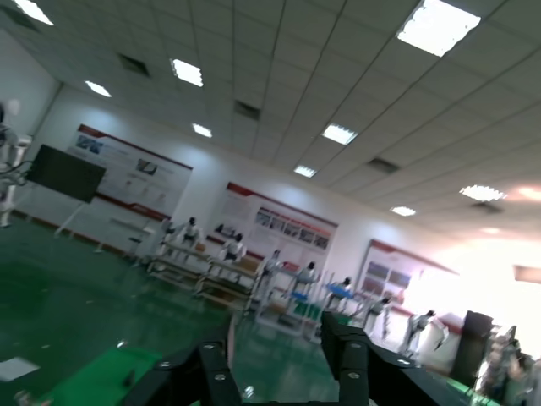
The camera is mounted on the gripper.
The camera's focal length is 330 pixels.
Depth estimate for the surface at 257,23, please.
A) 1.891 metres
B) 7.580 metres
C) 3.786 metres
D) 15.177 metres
C

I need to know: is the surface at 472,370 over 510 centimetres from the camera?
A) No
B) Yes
B

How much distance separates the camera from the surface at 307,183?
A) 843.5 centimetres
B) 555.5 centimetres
A

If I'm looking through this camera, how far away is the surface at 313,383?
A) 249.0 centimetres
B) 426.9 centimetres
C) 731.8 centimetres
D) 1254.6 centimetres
B

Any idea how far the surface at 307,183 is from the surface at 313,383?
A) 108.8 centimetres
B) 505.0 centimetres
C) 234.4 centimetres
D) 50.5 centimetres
B

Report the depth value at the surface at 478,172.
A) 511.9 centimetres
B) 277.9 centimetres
A

